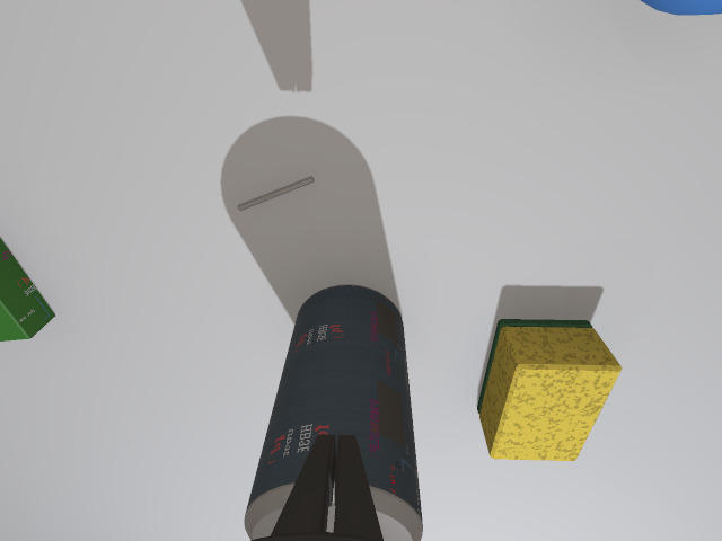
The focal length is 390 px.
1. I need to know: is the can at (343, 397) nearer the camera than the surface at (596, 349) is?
yep
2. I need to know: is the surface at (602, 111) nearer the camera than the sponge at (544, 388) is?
yep
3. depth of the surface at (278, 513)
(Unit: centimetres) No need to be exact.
about 13 cm
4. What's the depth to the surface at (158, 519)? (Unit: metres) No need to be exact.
about 0.39 m
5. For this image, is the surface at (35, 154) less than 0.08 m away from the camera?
nope
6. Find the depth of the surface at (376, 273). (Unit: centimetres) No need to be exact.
about 22 cm
